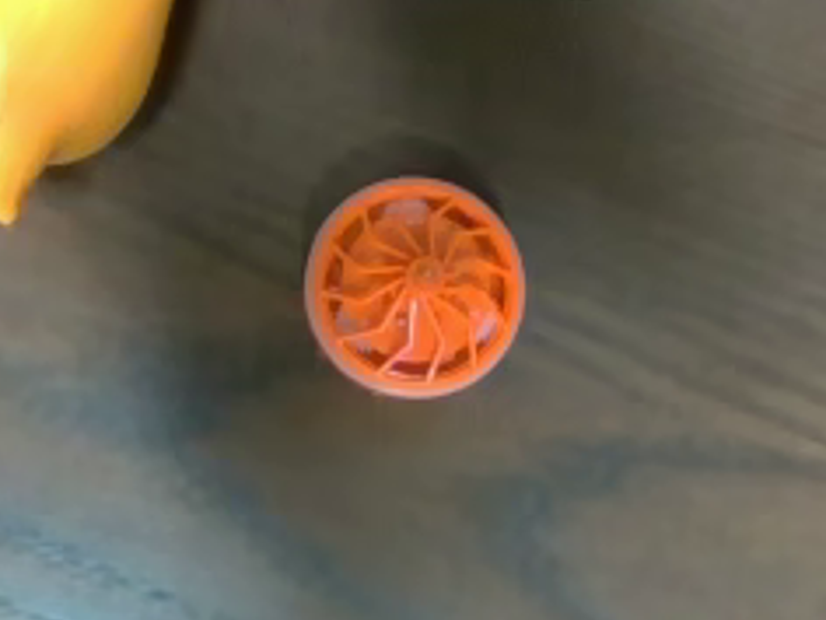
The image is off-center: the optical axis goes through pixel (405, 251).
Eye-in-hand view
Compute the position of the orange disc relative to the camera in centimetres. Axis convention: x right, y up, z backward.
Answer:
(0.2, -0.3, -26.2)
